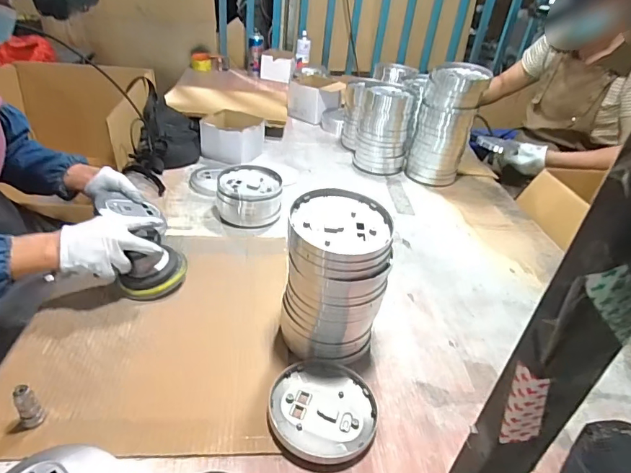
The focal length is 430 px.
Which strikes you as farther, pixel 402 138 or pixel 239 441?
pixel 402 138

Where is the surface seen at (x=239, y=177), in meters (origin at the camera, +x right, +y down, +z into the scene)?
(-0.162, -0.124, 0.912)

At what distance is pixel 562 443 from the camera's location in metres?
0.557

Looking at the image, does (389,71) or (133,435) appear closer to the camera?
(133,435)

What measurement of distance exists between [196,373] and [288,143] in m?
0.807

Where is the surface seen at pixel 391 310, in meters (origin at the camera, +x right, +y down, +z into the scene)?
(0.127, 0.123, 0.723)

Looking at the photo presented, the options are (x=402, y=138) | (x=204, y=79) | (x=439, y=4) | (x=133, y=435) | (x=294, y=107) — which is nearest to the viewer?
(x=133, y=435)

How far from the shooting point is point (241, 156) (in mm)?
1076

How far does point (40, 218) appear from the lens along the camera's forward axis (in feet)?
2.874

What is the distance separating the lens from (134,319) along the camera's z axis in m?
0.650

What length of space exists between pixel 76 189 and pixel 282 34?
1230 millimetres

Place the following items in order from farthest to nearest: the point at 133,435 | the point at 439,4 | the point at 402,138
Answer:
the point at 439,4
the point at 402,138
the point at 133,435

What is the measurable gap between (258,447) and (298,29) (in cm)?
164.8

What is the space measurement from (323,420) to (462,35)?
1.816 metres

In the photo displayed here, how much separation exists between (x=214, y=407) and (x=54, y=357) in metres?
0.229

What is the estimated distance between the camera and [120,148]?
1002mm

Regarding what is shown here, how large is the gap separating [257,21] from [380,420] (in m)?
1.790

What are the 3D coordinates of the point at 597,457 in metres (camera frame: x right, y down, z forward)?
(0.314, 0.246, 0.491)

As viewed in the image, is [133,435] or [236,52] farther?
[236,52]

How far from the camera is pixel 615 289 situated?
0.157 meters

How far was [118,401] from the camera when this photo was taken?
20.86 inches

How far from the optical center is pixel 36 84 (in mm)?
1252

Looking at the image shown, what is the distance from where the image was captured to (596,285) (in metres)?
0.157
